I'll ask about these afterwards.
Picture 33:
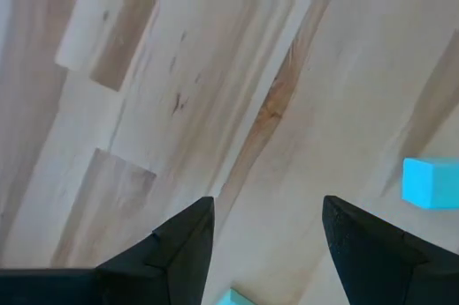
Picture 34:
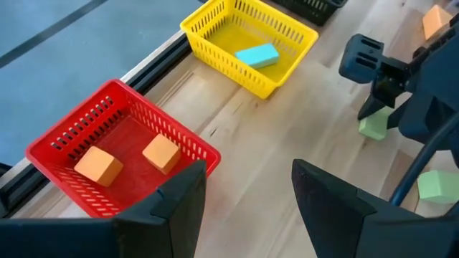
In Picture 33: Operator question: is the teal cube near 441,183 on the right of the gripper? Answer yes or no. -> Yes.
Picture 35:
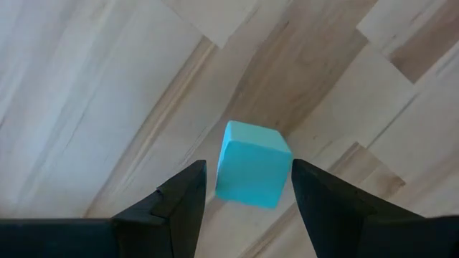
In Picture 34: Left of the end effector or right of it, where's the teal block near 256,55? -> I'm going with right.
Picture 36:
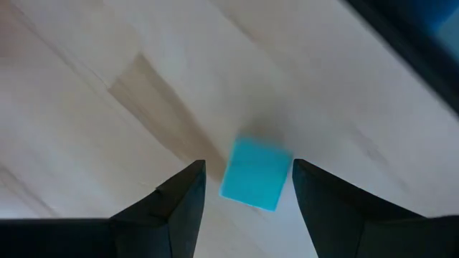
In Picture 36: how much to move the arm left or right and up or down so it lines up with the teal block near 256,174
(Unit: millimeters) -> That's 3 mm right and 5 mm down.
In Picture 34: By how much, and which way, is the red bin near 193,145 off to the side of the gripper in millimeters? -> Looks like 50 mm left.
